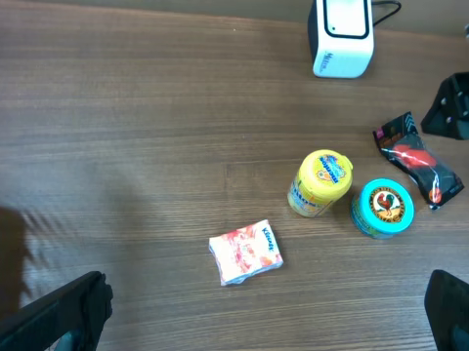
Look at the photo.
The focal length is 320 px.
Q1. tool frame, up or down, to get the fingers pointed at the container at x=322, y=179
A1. down

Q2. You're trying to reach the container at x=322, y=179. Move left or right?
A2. right

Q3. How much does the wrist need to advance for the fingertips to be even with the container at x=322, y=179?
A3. around 0.226 metres

